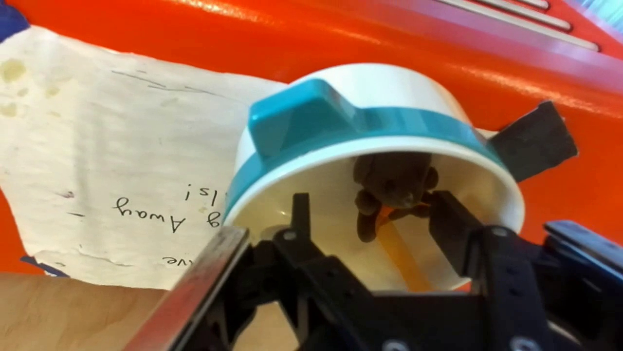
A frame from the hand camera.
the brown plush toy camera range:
16.2 cm
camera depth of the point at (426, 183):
17.1 cm
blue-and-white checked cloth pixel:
can't see any blue-and-white checked cloth
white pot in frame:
yes
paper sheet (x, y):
(122, 146)
